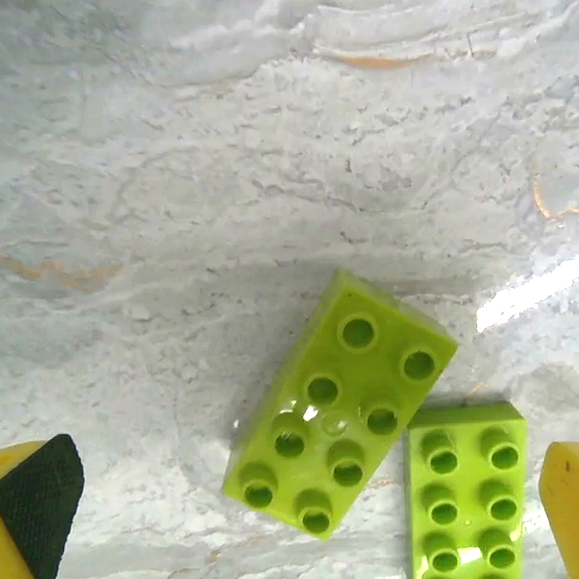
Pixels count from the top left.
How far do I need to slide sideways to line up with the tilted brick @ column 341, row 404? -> Right 0.3 inches
